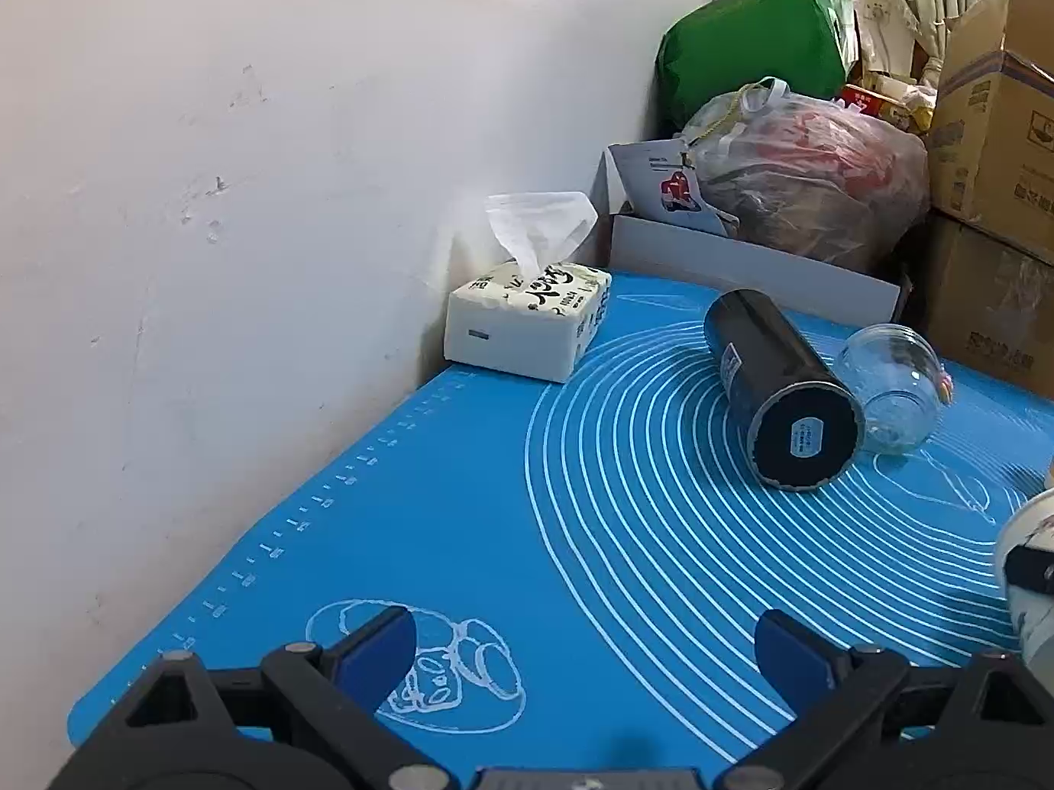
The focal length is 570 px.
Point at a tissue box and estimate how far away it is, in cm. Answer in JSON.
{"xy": [508, 324], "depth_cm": 36.1}
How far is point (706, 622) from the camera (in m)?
0.219
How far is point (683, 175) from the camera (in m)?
0.566
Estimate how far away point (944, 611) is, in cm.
23.5
